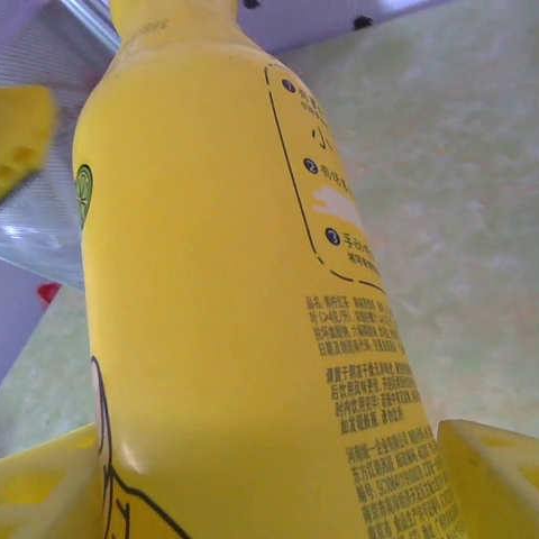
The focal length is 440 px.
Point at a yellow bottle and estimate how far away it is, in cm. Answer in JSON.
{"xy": [262, 414], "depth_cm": 6.3}
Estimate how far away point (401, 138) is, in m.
0.351
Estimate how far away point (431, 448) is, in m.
0.074
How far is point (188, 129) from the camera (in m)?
0.080
